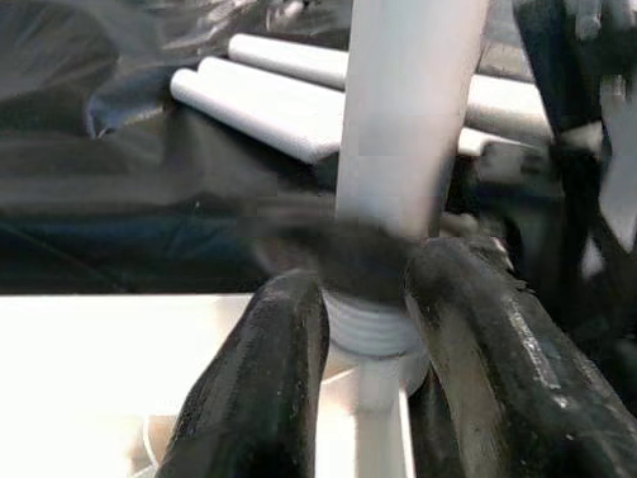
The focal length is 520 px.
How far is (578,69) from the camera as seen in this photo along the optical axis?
127mm

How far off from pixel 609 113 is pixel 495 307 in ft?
0.28

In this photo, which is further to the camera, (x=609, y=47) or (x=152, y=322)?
(x=152, y=322)

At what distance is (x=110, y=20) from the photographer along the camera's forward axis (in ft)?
1.47

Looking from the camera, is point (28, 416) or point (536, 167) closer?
point (536, 167)

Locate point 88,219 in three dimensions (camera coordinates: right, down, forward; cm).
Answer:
(-11.4, -1.0, 25.7)

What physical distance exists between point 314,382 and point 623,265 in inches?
4.34

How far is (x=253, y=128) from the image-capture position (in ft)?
1.19

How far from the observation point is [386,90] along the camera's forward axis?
154 mm

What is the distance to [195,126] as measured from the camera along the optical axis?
37.9cm

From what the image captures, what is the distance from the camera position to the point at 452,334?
0.08 meters

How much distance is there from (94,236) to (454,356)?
0.23 m

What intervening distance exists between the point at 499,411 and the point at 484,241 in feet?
0.36

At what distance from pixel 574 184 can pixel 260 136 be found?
248mm

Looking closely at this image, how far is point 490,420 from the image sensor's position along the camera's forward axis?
6.4 cm

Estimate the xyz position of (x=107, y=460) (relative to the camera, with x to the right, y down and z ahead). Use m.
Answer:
(-0.077, 0.081, 0.191)

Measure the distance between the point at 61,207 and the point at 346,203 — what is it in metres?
0.16

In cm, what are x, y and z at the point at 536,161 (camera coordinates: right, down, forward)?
(6.9, -2.4, 16.0)

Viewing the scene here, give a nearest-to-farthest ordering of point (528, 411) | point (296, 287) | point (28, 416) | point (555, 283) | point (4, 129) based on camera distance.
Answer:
point (528, 411), point (296, 287), point (555, 283), point (28, 416), point (4, 129)

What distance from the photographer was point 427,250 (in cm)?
9.5

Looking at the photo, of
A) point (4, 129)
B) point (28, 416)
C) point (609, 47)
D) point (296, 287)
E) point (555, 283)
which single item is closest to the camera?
point (296, 287)

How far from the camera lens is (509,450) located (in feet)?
0.20

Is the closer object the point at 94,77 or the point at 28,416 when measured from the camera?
the point at 28,416
